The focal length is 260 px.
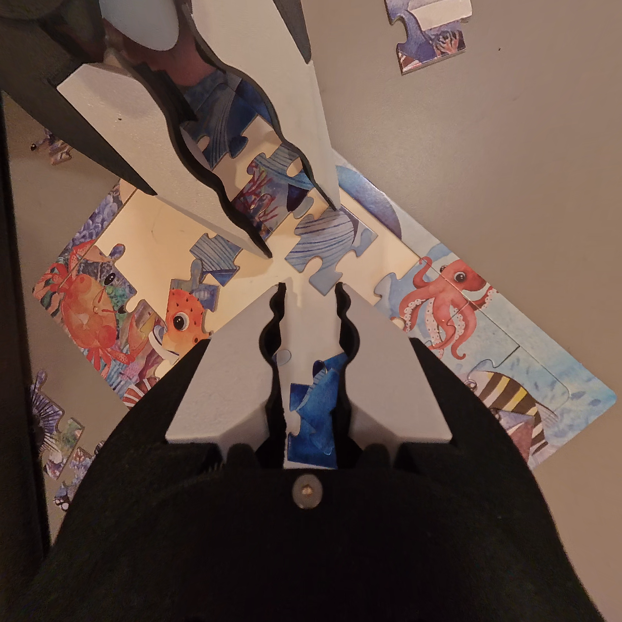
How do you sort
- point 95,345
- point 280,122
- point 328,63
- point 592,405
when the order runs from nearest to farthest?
point 280,122 < point 592,405 < point 328,63 < point 95,345

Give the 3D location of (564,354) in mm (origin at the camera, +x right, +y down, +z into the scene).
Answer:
(131, 23, 135)

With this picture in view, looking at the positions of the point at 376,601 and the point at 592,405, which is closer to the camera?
the point at 376,601

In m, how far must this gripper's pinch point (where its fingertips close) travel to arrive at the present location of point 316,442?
0.094

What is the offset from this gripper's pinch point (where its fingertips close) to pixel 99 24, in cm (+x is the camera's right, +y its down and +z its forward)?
(-6.8, -7.6, -6.9)

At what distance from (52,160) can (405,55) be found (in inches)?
9.89

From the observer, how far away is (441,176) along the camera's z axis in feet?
0.478

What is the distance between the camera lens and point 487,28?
141 millimetres

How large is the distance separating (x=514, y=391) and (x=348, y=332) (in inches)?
4.11

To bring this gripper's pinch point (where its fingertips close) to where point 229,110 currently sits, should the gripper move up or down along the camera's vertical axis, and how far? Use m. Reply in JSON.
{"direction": "up", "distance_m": 0.114}

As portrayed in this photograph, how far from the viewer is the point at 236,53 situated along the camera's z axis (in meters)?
0.091

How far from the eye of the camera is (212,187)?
119 millimetres

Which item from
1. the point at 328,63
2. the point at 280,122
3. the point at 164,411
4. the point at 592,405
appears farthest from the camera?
the point at 328,63

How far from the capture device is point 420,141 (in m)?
0.148

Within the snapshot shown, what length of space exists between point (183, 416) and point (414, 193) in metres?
0.154

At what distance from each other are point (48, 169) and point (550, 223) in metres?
0.330

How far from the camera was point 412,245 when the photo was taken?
0.488 ft

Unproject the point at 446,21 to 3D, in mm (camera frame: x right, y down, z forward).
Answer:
(75, -161, 145)

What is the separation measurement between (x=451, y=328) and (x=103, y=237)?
9.31 inches

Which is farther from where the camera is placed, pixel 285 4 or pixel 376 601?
pixel 285 4

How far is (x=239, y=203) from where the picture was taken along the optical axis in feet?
0.549

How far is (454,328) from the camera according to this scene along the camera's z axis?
145 mm

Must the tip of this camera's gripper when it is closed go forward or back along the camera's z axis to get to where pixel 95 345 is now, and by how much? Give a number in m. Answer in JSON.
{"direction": "forward", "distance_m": 0.033}

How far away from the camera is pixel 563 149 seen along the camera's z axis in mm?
135

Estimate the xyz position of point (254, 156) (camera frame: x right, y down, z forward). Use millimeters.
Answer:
(-36, -98, 165)

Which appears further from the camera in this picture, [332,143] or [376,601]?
[332,143]

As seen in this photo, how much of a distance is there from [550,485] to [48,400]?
32.4 centimetres
